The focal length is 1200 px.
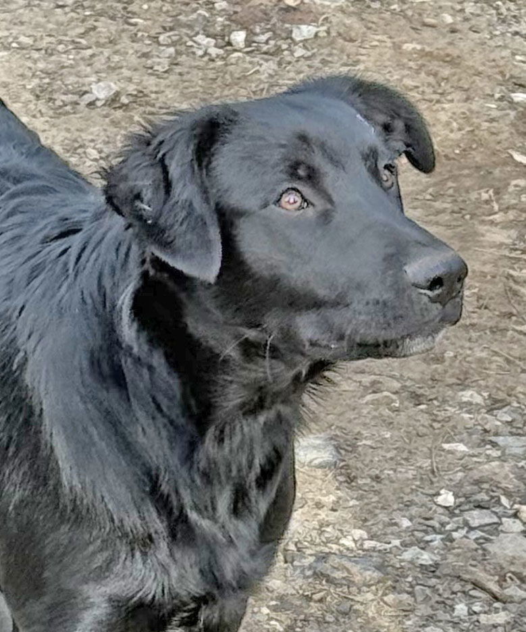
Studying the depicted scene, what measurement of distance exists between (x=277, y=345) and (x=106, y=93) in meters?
3.62

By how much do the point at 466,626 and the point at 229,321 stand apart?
1586mm

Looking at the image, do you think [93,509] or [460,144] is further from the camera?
[460,144]

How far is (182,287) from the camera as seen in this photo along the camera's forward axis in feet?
9.04

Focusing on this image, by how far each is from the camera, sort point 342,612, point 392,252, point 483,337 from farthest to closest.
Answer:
point 483,337 → point 342,612 → point 392,252

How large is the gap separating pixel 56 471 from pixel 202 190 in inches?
30.1

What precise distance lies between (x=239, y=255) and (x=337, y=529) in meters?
1.66

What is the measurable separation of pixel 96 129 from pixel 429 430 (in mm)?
2407

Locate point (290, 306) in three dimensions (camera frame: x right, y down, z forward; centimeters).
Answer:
(6, -2, 271)

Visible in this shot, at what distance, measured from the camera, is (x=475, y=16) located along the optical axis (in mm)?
6812

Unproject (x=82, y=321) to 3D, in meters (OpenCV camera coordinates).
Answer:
(-0.43, 0.01, 2.83)

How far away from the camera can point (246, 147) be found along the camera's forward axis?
2.73m

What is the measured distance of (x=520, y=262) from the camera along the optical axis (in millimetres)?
5281

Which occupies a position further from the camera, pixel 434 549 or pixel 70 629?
pixel 434 549

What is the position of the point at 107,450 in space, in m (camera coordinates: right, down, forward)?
(-0.37, 0.32, 2.83)

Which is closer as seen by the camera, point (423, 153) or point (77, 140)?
point (423, 153)

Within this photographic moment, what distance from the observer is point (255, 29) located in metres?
6.57

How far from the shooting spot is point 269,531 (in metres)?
3.15

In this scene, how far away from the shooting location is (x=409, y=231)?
2664 millimetres

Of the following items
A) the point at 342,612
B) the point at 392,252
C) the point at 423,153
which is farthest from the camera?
the point at 342,612

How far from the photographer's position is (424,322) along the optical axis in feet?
8.64

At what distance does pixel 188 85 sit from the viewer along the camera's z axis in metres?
6.23

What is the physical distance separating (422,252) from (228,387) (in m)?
0.61
